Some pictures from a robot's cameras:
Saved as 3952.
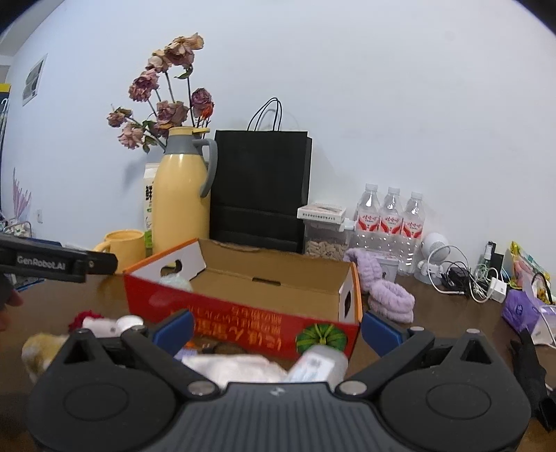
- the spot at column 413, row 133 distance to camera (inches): 22.5
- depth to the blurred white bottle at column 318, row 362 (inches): 8.0
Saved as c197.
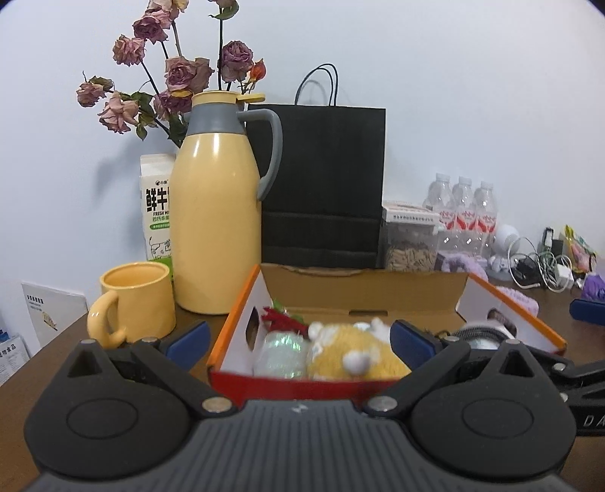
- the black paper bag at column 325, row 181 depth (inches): 18.9
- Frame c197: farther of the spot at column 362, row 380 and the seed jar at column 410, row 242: seed jar at column 410, row 242
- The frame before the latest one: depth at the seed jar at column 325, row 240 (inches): 23.0
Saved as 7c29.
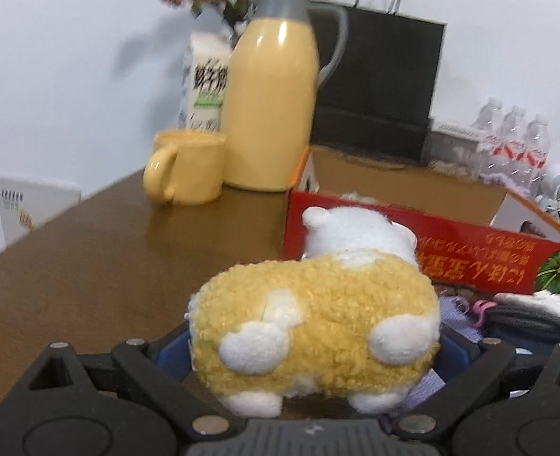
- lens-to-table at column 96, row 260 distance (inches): 11.0
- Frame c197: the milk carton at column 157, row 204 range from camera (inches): 17.0
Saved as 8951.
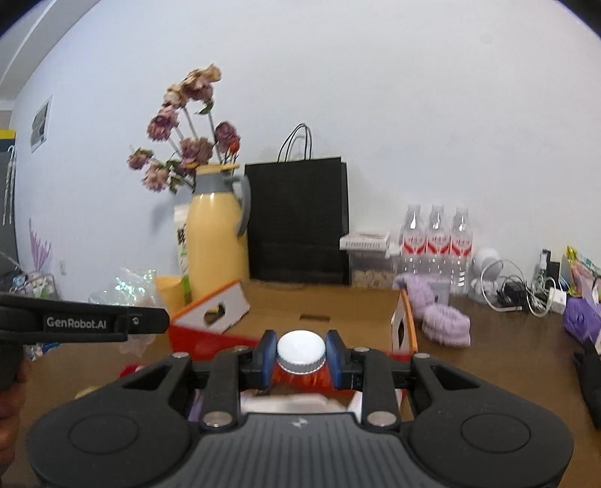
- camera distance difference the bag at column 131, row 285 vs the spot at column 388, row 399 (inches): 4.4
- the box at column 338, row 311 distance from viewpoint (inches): 20.2
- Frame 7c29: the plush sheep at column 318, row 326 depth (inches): 4.1
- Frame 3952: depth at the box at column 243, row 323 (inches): 11.4
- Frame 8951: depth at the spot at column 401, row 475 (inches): 1.5
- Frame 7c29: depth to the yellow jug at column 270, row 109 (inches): 18.1
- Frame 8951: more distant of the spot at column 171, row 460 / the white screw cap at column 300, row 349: white screw cap at column 300, row 349
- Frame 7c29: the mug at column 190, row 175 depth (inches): 16.1
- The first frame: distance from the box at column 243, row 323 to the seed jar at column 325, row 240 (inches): 13.6
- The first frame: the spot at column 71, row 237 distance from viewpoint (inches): 39.7
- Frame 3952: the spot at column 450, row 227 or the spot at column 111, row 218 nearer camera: spot at column 450, row 227
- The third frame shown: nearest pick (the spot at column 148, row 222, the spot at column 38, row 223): spot at column 148, row 222
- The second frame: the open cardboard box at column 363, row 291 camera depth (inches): 15.3
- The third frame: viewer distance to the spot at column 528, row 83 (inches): 23.0
